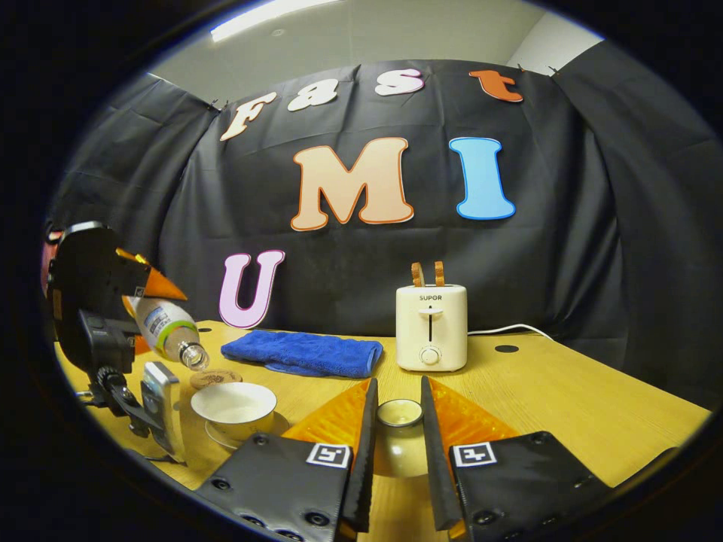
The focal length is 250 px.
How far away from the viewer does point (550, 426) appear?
0.157 metres

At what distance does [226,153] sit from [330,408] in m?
1.274

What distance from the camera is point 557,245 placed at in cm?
51.9

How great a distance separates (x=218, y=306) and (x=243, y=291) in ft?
0.545

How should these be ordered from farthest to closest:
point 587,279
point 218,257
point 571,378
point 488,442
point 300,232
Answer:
point 218,257 → point 300,232 → point 587,279 → point 571,378 → point 488,442

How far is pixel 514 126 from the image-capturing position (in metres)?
0.544

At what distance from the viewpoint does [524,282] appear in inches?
22.28

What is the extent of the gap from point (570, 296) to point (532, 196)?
357 millimetres

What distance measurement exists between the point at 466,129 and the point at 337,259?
0.644 meters

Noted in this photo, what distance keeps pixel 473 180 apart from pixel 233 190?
3.073 ft

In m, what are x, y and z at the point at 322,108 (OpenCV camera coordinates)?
(-0.193, -0.743, 0.769)

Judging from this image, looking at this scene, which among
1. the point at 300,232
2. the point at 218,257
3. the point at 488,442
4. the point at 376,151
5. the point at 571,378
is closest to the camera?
the point at 488,442

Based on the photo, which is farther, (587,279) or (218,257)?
(218,257)

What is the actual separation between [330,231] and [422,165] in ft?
1.220

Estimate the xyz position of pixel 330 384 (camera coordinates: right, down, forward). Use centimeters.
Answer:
(-6.2, 22.2, 37.8)

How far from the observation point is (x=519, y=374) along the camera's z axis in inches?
12.85

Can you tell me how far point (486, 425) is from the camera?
0.075m

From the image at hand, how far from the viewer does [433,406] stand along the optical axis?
102 millimetres

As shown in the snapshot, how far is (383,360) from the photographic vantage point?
1.630 feet

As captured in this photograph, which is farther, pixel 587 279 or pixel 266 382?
pixel 587 279

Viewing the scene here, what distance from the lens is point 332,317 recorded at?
2.558 ft

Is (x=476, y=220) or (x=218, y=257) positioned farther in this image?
(x=218, y=257)

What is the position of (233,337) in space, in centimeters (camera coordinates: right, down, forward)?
(-41.1, 22.9, 66.1)
